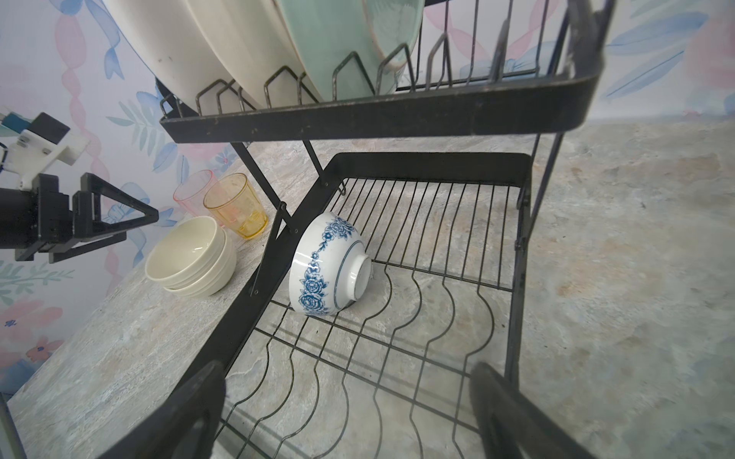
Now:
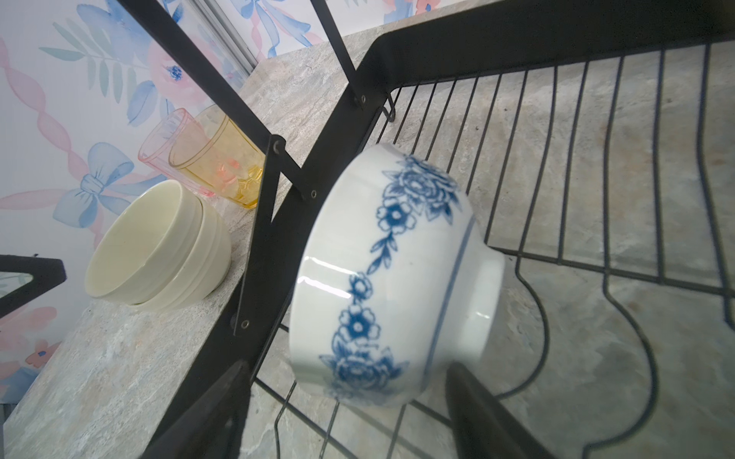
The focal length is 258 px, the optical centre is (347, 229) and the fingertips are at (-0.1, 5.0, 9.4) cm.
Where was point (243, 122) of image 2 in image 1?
[265, 189]
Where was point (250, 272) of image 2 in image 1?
[263, 264]
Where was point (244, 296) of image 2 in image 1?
[258, 276]
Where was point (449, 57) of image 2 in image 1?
[373, 168]
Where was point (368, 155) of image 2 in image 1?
[321, 216]
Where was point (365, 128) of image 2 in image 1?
[326, 198]
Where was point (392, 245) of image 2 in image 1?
[326, 244]
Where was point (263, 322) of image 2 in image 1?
[263, 296]
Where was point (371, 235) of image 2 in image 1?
[319, 241]
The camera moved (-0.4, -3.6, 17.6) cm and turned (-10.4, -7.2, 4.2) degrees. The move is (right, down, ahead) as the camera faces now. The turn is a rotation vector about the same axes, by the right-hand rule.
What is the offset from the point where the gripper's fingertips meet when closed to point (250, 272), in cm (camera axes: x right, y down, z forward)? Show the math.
Match in image 1: (263, 264)
Lens distortion: small
Corrected for the turn = (263, 264) rotated by (10.4, 7.2, -4.2) degrees = (299, 221)
Shift in y = 221 - 272 = -51 px
Pixels from centre = 221 - 229 = -8 px
Depth = (focal length * move down - pixels from centre * move ahead) / shift = (258 * (-3.6) - (-8) * 17.6) / (-51) = (-928.8 - (-140.8)) / (-51) = -788 / (-51) = 15.5 cm
Right of the camera: about -5.8 cm
Down from the camera: about 2.4 cm
From the fingertips = (right, down, depth) - fingertips = (-5.8, 2.4, 15.5) - (-0.1, 5.0, 9.4) = (-5.7, -2.6, 6.1) cm
Between the fingers? no
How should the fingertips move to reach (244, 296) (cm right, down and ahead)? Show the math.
Match in image 1: (258, 276)
Lens distortion: small
Corrected for the turn = (258, 276) rotated by (10.4, 7.2, -4.2) degrees = (296, 233)
Shift in y = 233 - 296 = -63 px
Pixels from centre = 233 - 229 = 4 px
Depth = (focal length * move down - pixels from centre * move ahead) / shift = (258 * (-3.6) - 4 * 17.6) / (-63) = (-928.8 - 70.4) / (-63) = -999.2 / (-63) = 15.9 cm
Right of the camera: about -6.4 cm
Down from the camera: about 3.9 cm
From the fingertips = (right, down, depth) - fingertips = (-6.4, 3.9, 15.9) - (-0.1, 5.0, 9.4) = (-6.3, -1.1, 6.5) cm
Between the fingers? no
